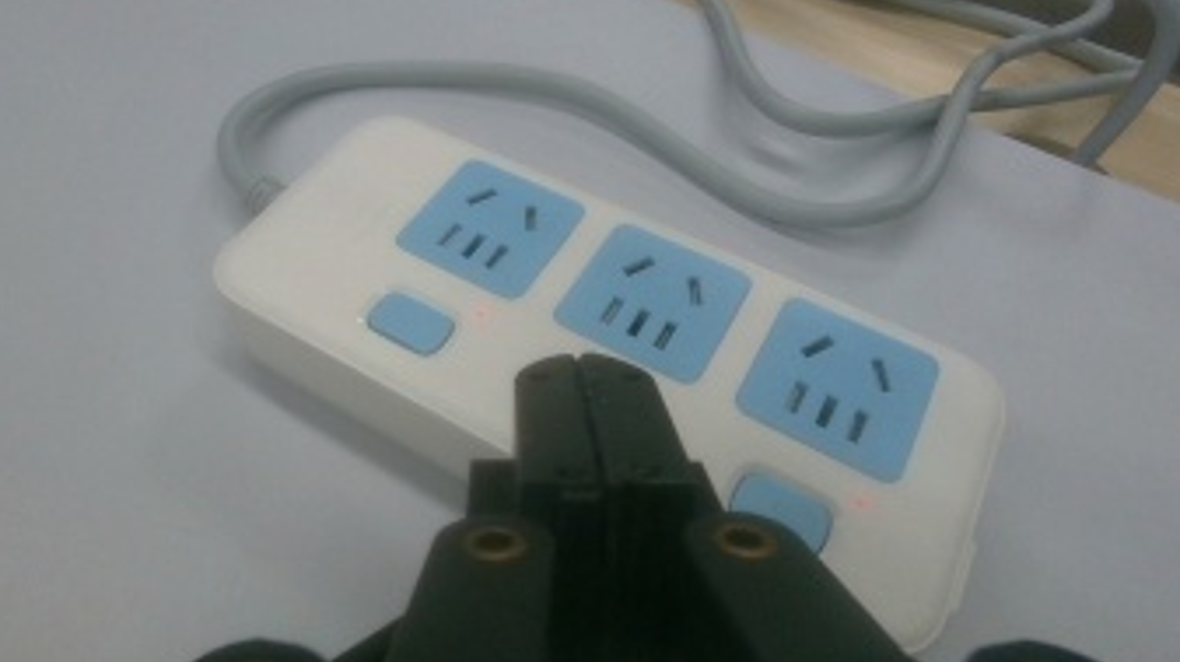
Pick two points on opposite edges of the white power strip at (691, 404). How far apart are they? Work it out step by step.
Actual size: about 16.5 cm
Endpoints: (256, 221), (975, 524)
Size in the image = sqrt((975 - 256)^2 + (524 - 221)^2) = 780 px
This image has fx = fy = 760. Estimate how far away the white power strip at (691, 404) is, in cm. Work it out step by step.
Depth = focal length * actual size / size in the image = 760 * 16.5 / 780 = 16.1 cm
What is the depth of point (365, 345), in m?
0.162
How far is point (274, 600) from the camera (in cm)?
16.1
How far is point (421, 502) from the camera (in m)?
0.174
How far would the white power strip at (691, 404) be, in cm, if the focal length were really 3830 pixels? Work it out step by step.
Depth = focal length * actual size / size in the image = 3830 * 16.5 / 780 = 81.0 cm
